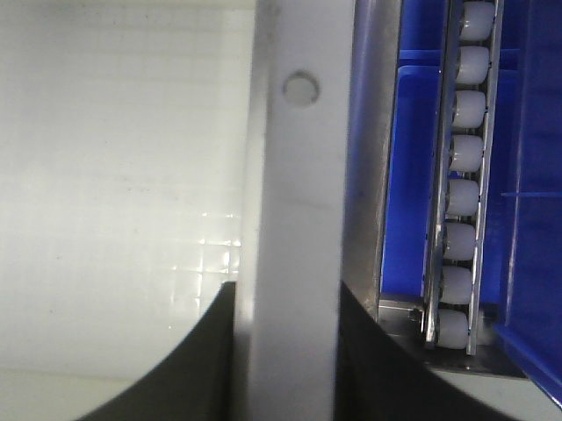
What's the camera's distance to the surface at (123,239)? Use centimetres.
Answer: ~30.3 centimetres.
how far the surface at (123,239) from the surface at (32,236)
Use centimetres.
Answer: ~6.5 centimetres.
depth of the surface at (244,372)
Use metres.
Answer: ~0.075 metres.
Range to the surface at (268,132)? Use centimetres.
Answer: ~7.7 centimetres.
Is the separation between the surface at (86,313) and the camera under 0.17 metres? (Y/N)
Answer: N.
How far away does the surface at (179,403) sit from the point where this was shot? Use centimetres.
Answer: ~6.6 centimetres.
